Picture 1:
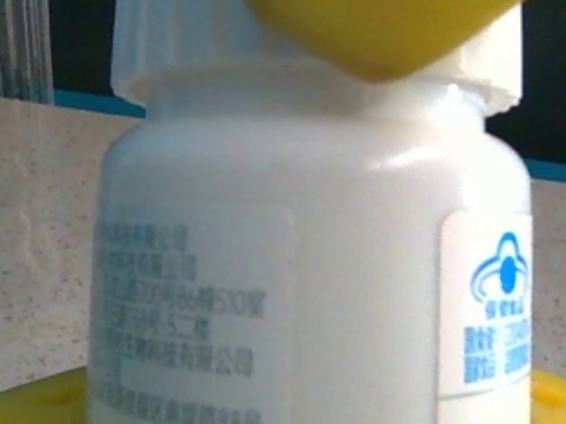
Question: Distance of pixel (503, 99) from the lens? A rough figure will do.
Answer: About 3 inches.

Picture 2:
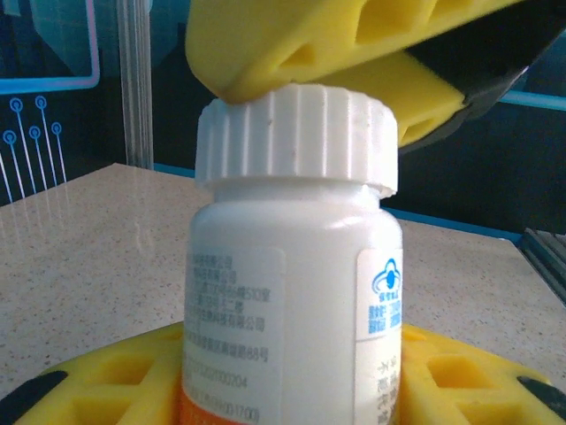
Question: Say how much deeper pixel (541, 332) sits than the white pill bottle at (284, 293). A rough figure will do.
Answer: About 11 inches.

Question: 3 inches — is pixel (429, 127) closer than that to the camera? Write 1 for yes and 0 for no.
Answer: 0

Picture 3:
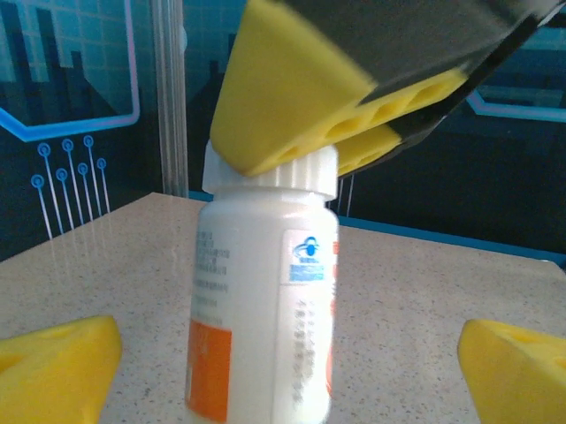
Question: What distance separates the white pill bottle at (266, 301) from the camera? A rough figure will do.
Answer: About 4 inches.

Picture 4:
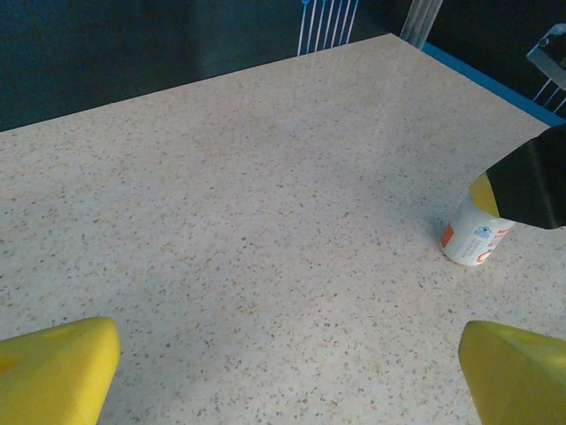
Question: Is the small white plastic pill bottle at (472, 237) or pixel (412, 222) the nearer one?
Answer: The small white plastic pill bottle at (472, 237).

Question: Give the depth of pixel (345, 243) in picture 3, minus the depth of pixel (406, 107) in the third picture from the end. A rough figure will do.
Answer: 17 inches.

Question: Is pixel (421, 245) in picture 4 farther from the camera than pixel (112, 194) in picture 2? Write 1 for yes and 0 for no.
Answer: 0

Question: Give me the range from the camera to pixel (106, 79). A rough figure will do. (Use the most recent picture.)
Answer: About 16 inches.

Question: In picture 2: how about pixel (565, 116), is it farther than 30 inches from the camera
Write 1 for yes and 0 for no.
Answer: 0

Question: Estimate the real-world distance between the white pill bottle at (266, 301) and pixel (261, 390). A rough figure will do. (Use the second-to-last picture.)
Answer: About 1 inch.

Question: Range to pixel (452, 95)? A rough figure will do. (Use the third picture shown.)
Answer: About 5 inches.

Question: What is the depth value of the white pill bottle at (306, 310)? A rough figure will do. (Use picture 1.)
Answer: About 2 inches.

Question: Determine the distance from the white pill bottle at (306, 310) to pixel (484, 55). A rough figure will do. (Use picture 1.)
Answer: About 1 inch.

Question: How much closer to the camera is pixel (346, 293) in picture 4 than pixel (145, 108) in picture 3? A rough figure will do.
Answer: 13 inches.

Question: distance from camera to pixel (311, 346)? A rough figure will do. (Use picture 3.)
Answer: About 4 inches.

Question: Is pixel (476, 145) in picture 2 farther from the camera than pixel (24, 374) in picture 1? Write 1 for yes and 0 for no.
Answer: 1

